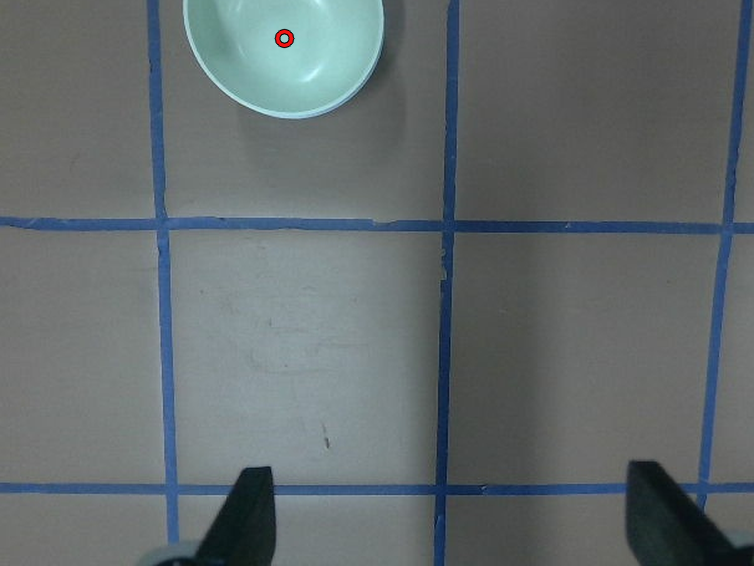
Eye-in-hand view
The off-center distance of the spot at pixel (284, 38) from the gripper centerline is 10.8 centimetres to the left.
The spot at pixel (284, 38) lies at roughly 45.9 centimetres from the camera.
